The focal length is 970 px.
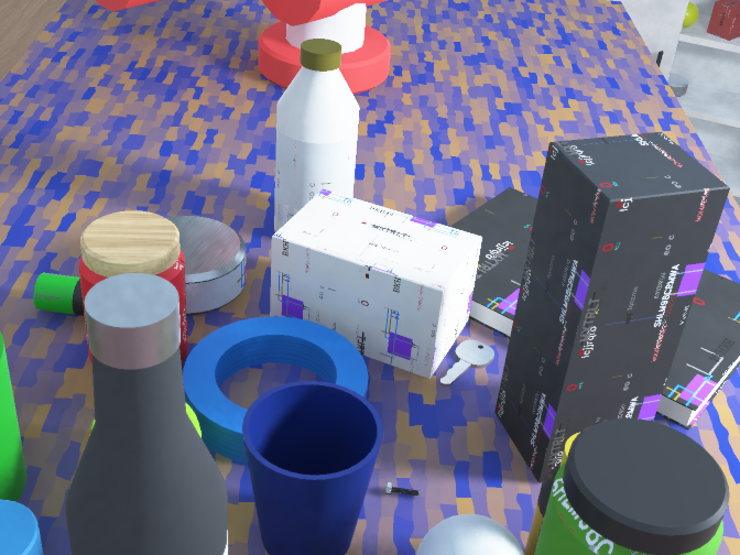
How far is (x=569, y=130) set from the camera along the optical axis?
979mm

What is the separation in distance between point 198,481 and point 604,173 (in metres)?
0.26

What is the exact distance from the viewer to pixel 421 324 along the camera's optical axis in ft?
2.06

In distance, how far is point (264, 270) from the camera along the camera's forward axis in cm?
73.7

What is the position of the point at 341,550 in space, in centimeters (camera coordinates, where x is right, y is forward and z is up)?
(-1.5, 51.4, -14.4)

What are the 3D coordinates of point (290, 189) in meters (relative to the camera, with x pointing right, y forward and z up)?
(-0.061, 0.743, 0.067)

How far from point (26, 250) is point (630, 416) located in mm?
455

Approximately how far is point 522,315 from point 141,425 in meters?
0.30

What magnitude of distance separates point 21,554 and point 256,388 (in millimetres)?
199

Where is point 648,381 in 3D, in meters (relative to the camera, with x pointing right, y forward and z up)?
(0.158, 0.556, -0.059)

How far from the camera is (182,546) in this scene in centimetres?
34.7

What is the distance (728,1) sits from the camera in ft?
7.69

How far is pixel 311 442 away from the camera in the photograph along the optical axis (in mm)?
531

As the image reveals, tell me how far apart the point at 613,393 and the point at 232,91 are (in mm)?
582

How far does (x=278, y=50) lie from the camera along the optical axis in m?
1.00

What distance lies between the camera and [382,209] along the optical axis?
0.68 m

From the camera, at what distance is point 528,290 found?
0.56 meters
